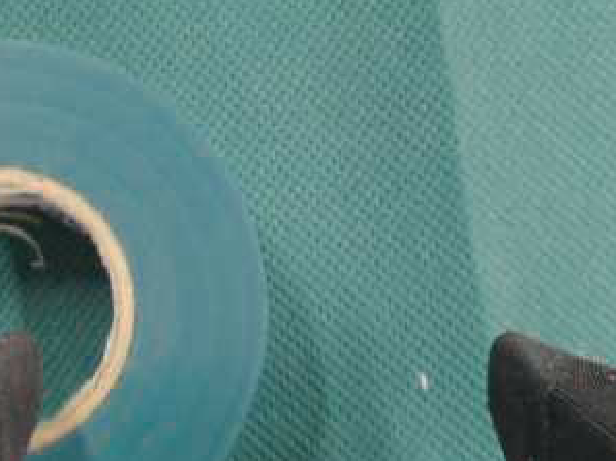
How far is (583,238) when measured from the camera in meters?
0.187

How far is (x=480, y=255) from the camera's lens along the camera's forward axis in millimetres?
186

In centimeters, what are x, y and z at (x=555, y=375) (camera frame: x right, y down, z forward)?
(2.6, 1.5, 14.0)

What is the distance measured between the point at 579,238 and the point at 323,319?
38 millimetres

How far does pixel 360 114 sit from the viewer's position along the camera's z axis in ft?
0.618

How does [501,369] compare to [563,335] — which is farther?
[563,335]

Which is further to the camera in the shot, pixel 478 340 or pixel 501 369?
pixel 478 340

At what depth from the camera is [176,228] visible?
0.544ft

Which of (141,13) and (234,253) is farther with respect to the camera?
(141,13)

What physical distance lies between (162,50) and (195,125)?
0.012 meters

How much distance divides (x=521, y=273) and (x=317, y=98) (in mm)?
38

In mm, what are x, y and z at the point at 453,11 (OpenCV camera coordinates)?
(21, -31, 191)

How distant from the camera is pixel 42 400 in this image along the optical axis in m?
0.168

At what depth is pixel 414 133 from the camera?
188 mm

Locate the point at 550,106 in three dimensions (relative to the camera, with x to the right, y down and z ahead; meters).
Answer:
(0.034, -0.017, 0.190)

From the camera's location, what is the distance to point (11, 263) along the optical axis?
7.17 inches

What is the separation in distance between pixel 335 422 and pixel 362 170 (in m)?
0.036

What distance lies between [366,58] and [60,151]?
0.158 ft

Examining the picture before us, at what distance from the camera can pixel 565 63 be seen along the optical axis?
19.1 centimetres

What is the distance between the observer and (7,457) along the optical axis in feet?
0.495

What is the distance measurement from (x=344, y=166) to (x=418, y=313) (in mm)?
23
